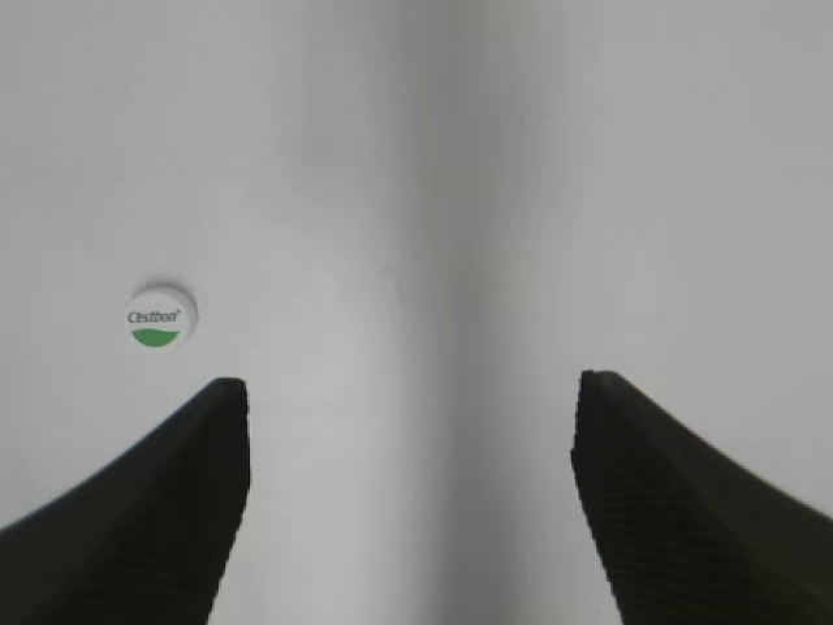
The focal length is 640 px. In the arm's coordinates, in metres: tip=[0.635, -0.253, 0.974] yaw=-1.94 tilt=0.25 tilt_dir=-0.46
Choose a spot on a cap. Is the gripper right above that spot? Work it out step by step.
Cap: pixel (162, 317)
Spot straight below the gripper: (397, 272)
Gap right in the image ≈ -0.109 m
Gap up in the image ≈ -0.020 m
Image right, in the arm's axes = (cos(yaw), sin(yaw)) = (cos(-1.94), sin(-1.94)) = (-0.361, -0.933)
Image up, in the arm's axes = (-sin(yaw), cos(yaw)) = (0.933, -0.361)
Move = gap right × image right + gap up × image up = -0.109 × (-0.361, -0.933) + (-0.020) × (0.933, -0.361) = (0.021, 0.109) m
Target = tip + move = (0.635, -0.253) + (0.021, 0.109) = (0.656, -0.144) m
Distance to move = √(0.021² + 0.109²) = 0.111 m
Lined up (within 0.02 m)? 0.111 ≥ 0.02, so no
